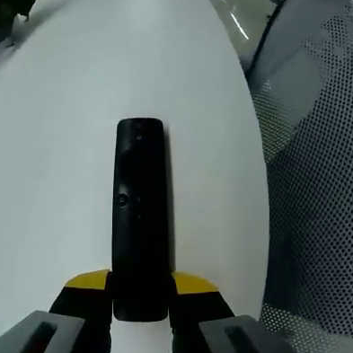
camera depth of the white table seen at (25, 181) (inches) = 5.7
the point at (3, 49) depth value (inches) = 8.8
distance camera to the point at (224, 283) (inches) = 4.7
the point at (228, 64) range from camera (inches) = 7.4
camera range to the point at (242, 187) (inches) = 5.6
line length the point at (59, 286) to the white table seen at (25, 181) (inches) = 4.2
